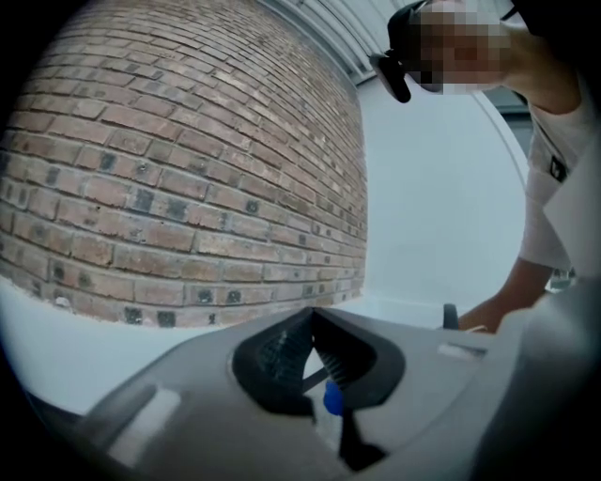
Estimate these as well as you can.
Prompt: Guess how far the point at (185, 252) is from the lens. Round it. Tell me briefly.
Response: The point at (185, 252) appears at a camera distance of 10 in.

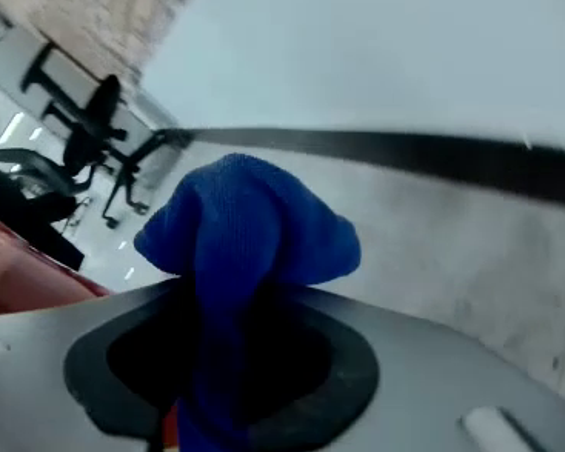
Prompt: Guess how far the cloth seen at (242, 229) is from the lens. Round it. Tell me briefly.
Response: The cloth seen at (242, 229) appears at a camera distance of 4 in.

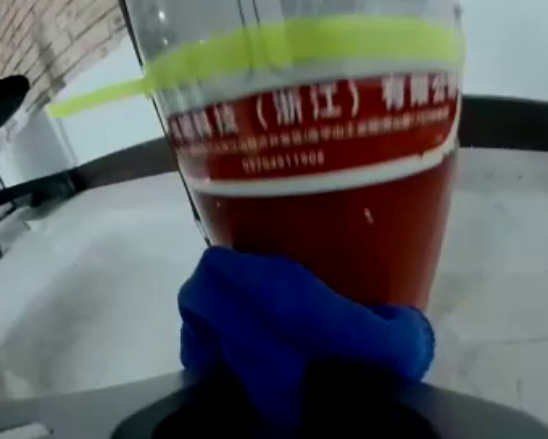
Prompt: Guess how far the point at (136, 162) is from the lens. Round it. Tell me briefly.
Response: The point at (136, 162) appears at a camera distance of 24 in.

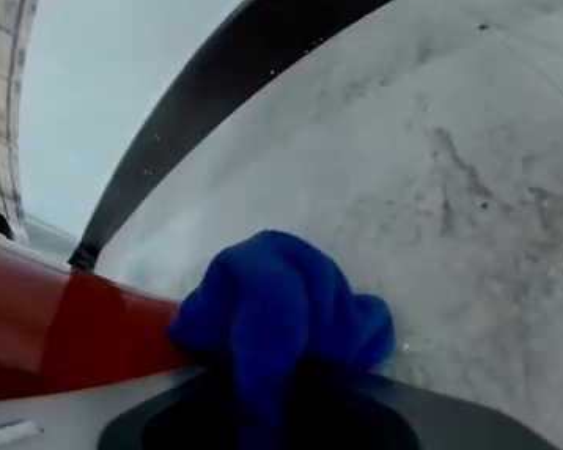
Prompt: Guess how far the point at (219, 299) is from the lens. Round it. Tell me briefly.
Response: The point at (219, 299) appears at a camera distance of 4 in.

